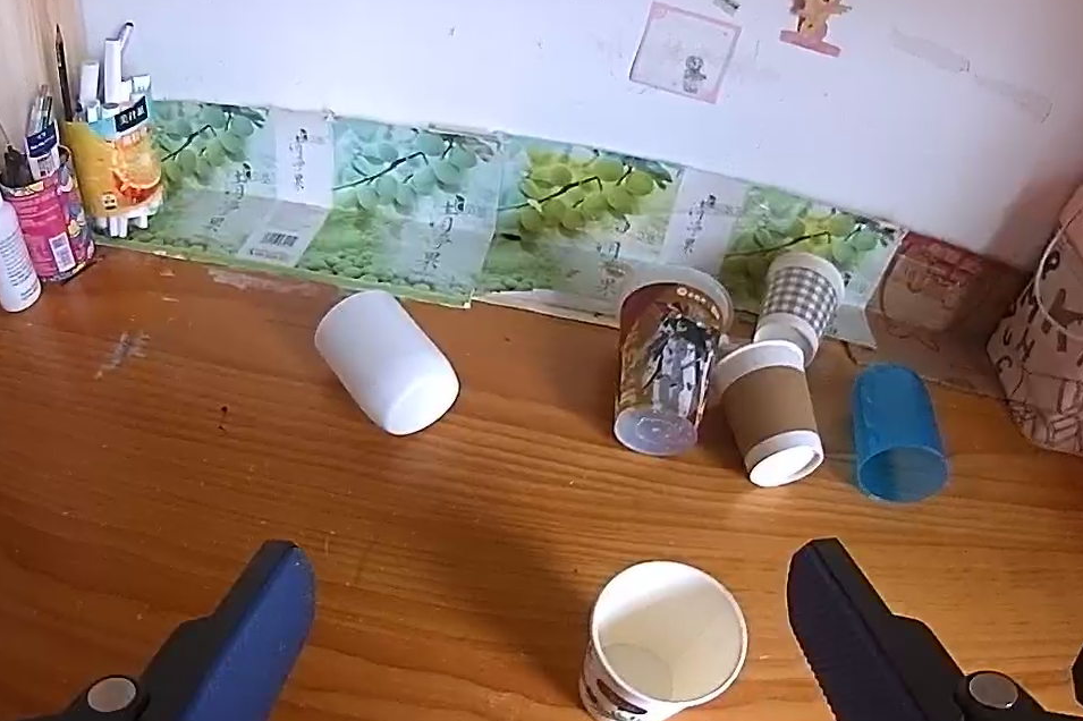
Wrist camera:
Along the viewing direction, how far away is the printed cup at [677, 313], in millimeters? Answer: 462 millimeters
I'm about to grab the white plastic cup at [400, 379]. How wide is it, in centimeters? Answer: 6.0 centimeters
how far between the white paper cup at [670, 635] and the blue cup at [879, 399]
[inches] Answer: 9.9 inches
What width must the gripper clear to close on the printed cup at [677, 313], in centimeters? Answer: 6.2 centimeters
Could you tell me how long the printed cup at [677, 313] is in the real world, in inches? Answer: 5.0 inches
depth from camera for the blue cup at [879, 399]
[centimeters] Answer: 47.3 centimeters
